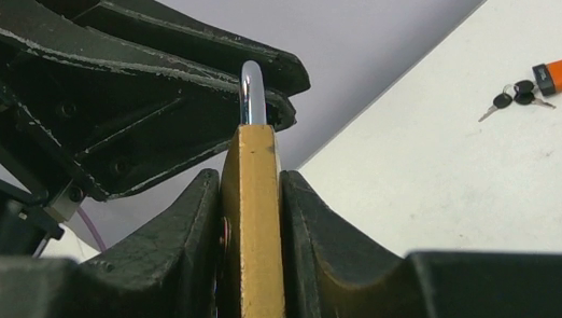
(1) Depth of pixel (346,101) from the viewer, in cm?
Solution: 85.8
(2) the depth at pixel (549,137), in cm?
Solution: 59.8
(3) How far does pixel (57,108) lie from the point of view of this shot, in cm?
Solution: 14.7
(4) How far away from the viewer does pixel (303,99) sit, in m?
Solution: 0.822
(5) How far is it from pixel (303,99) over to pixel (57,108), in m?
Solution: 0.689
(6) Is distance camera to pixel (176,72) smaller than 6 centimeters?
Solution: no
